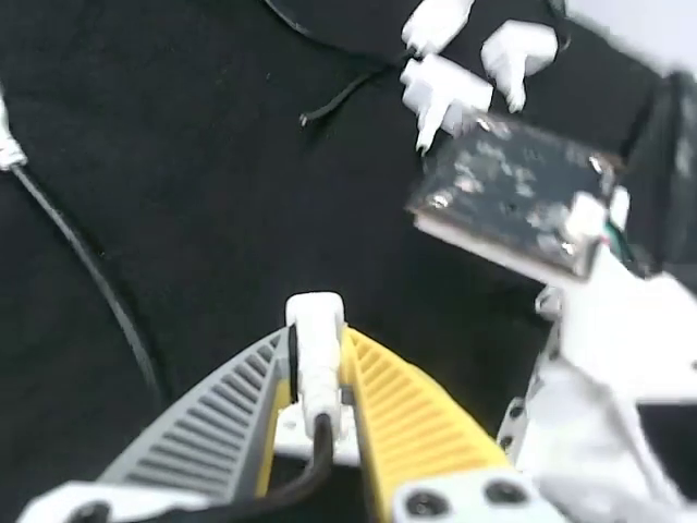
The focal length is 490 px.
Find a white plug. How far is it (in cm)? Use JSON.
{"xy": [521, 48], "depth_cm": 35.9}
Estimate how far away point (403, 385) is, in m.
0.105
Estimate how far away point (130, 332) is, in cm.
20.6
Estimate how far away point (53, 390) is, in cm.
18.9
